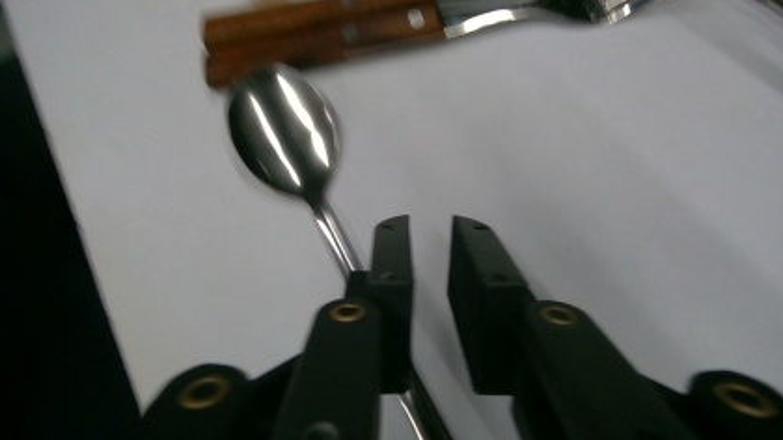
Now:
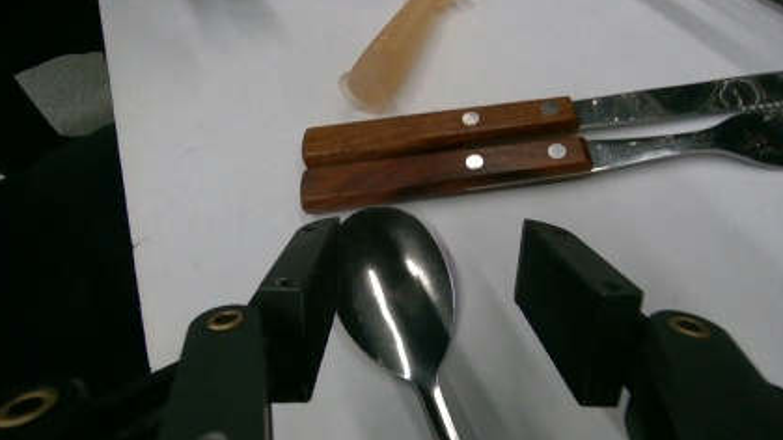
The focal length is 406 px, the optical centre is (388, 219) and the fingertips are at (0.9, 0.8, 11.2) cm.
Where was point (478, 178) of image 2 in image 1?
[354, 46]
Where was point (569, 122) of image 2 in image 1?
out of view
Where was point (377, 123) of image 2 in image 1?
[268, 11]
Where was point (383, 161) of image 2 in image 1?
[275, 40]
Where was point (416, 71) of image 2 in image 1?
out of view
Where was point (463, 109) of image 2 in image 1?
out of view
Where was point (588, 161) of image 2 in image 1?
[442, 27]
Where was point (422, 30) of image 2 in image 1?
out of view
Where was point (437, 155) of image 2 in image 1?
[321, 32]
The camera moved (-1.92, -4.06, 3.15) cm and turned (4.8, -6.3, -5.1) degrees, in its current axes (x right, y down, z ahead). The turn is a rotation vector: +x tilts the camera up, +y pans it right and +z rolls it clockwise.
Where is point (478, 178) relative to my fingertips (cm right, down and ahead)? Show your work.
Same point in image 1: (354, 46)
Lens distortion: small
With the camera's turn undone = (354, 46) rotated by (-4.8, 6.3, 5.1) degrees = (413, 85)
Shift in y = 85 - 178 = -93 px
Pixels from centre = 85 - 219 = -134 px
Depth = (focal length * move down - pixels from centre * move ahead) / shift = (406 * (-4.06) - (-134) * 3.15) / (-93) = (-1648.36 - (-422.1)) / (-93) = -1226.26 / (-93) = 13.2 cm
Right of the camera = (x - centre x) * depth / focal length = (478 - 388) * 13.2 / 406 = 2.9 cm
Down from the camera = (y - centre y) * depth / focal length = (178 - 219) * 13.2 / 406 = -1.3 cm
From the fingertips = (right, down, depth) - fingertips = (2.9, -1.3, 13.2) - (0.9, 0.8, 11.2) = (2.0, -2.1, 2.0) cm
Would closing now pinch that exact spot? no
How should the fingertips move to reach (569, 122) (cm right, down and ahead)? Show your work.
Same point in image 1: out of view, so can't triangulate
Depth: about 13.6 cm
Right of the camera = (x - centre x) * depth / focal length = (569 - 388) * 13.6 / 406 = 6.1 cm
Down from the camera = (y - centre y) * depth / focal length = (122 - 219) * 13.6 / 406 = -3.2 cm
From the fingertips = (right, down, depth) - fingertips = (6.1, -3.2, 13.6) - (0.9, 0.8, 11.2) = (5.2, -4.0, 2.4) cm
Would closing now pinch that exact spot? no
